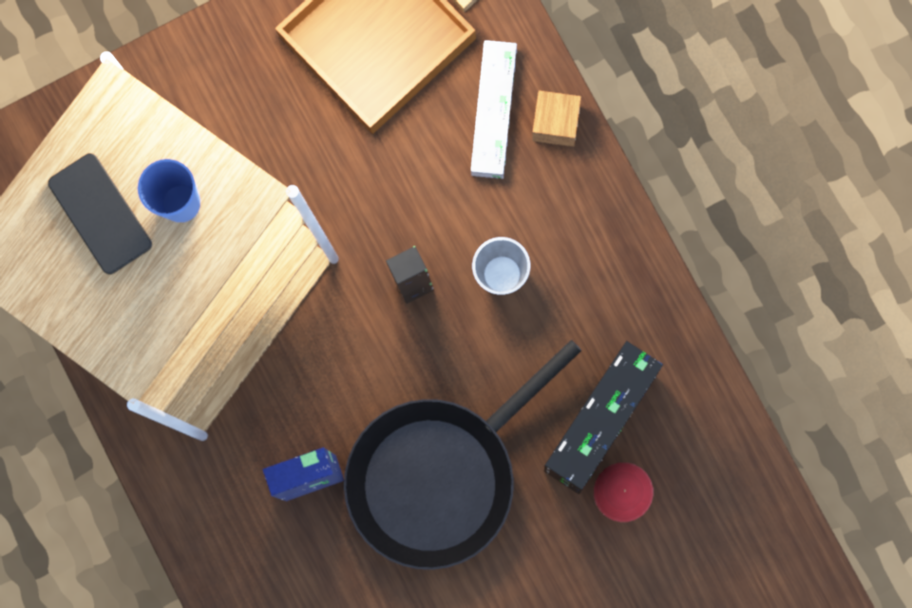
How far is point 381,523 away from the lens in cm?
294.1

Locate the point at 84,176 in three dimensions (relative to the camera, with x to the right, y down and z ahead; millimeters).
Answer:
(-449, -154, 2487)

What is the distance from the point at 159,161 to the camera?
2.391m

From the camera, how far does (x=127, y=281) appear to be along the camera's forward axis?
2476 millimetres

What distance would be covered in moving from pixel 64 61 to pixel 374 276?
1.124 metres

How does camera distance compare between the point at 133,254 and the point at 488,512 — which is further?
the point at 488,512

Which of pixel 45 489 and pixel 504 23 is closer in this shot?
pixel 504 23

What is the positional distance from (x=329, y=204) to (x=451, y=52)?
28.4 cm

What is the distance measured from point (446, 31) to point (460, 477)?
2.150ft

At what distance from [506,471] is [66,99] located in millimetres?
854

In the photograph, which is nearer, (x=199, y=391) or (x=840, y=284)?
(x=199, y=391)

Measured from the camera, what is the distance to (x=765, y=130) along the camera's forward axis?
3774mm

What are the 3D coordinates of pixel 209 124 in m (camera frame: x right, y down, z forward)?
(-0.363, -0.264, 3.033)

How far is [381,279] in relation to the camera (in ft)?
9.818

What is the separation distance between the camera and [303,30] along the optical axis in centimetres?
304.4

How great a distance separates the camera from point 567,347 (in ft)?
9.504

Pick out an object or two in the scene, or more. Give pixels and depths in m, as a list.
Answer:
- box (493,109): 2.984 m

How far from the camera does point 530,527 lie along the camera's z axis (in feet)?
9.634
